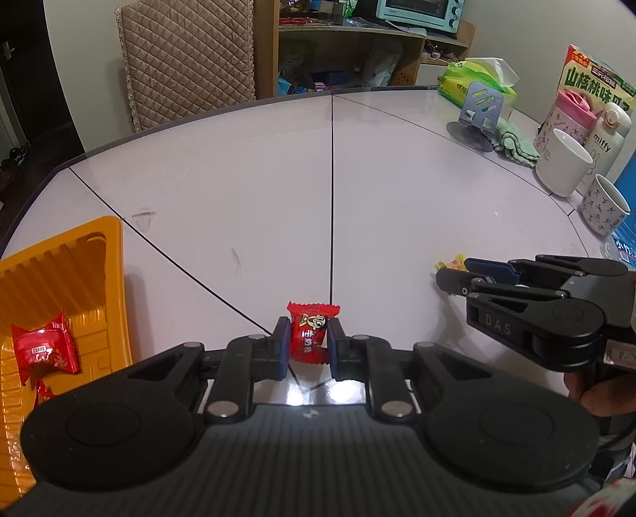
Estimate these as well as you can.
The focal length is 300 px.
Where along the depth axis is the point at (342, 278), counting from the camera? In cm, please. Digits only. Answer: 23.6
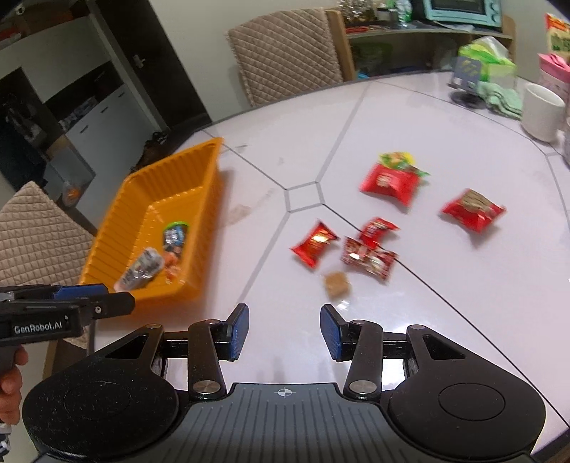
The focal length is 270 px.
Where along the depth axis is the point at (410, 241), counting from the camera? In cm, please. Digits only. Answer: 26.3
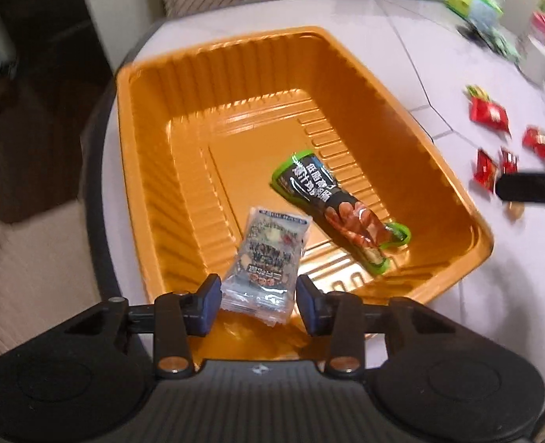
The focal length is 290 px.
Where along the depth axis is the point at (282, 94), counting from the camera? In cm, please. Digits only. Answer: 29.9
